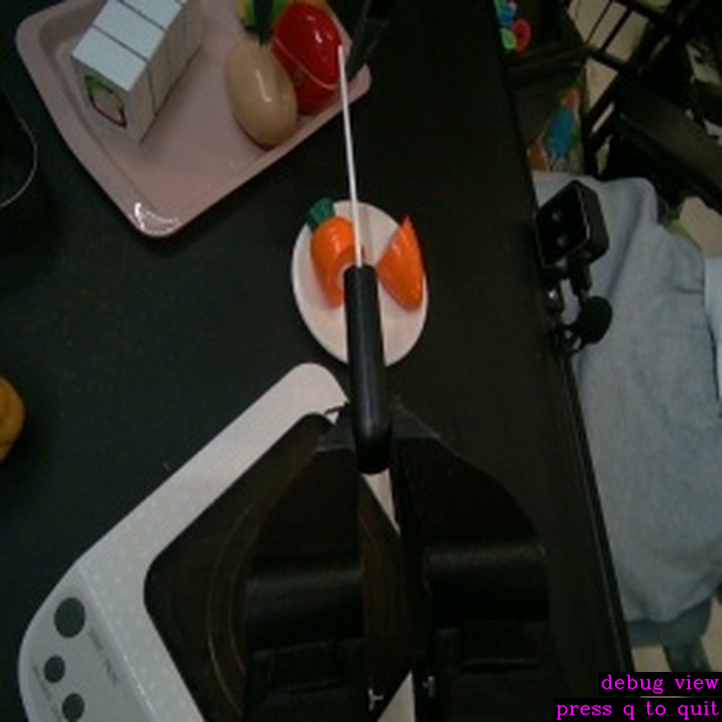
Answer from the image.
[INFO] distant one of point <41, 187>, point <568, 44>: Point <568, 44>.
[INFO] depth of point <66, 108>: 27.6 cm.
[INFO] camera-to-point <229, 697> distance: 20.0 cm.
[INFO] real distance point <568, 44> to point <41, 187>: 87.7 cm.
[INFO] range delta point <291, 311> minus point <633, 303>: -15.0 cm.
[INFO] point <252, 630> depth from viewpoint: 7.0 cm.
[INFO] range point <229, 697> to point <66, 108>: 27.8 cm.
